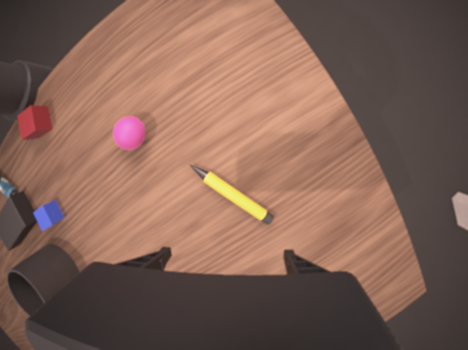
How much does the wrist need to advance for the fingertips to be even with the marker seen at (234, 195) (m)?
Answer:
0.101 meters.
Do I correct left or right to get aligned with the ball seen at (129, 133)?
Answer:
Left.
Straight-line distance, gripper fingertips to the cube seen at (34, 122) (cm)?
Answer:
28.6 centimeters.
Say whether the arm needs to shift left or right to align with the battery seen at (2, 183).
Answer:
Left.
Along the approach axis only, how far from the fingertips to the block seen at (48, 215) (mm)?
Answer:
77 millimeters.
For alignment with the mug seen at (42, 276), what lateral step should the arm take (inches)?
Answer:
Left: 10.2 inches.
